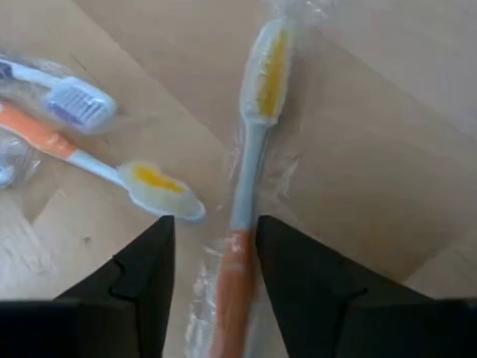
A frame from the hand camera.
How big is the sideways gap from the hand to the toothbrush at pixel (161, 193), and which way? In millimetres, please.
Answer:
I'd say 21 millimetres to the left.
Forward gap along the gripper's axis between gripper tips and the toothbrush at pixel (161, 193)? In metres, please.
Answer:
0.015 metres forward.
